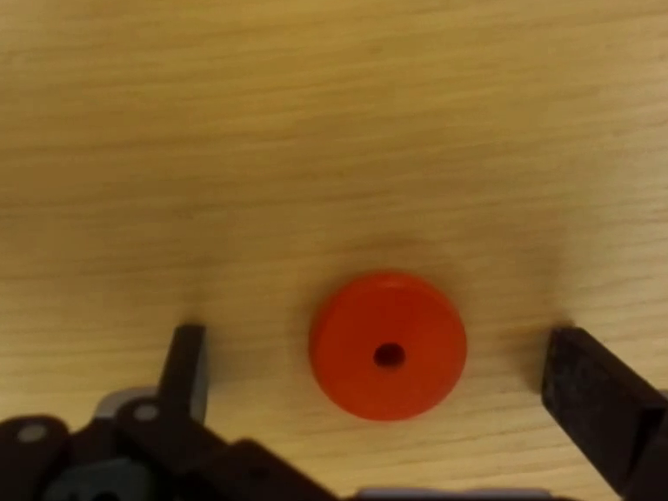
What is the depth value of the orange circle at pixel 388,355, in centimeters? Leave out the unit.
15.5
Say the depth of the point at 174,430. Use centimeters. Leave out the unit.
10.7
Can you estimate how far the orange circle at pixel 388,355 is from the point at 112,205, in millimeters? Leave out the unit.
74
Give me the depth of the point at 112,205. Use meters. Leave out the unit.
0.142
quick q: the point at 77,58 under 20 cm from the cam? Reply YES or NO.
YES
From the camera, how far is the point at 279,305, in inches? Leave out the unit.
6.1
